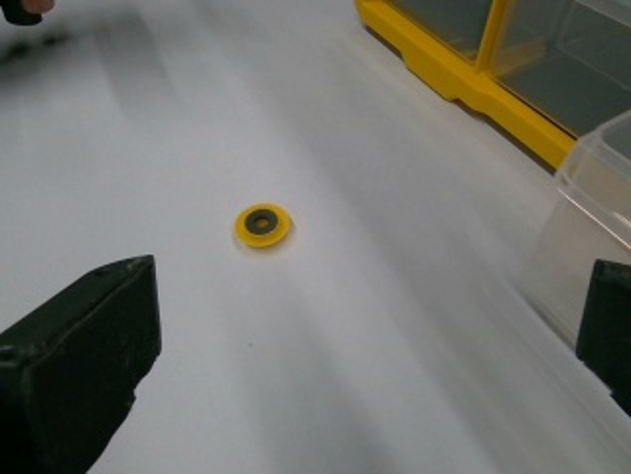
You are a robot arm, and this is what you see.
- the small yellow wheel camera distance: 23.6 cm
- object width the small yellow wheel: 2.8 cm
